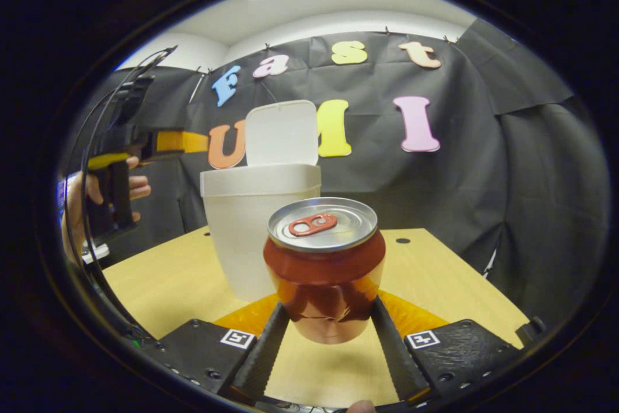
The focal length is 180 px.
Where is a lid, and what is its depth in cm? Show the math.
Location: (322, 223)
Endpoints: (268, 224), (376, 224)
Apparent size = 376 − 268 = 108 px
True size ≈ 5.3 cm
Distance from the camera = focal length × true size ÷ apparent size = 180 × 5.3 ÷ 108 = 8.8 cm
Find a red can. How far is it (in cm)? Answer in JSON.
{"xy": [324, 247], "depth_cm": 7.3}
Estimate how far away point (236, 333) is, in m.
0.062
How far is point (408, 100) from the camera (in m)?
0.603
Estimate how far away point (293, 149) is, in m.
0.409
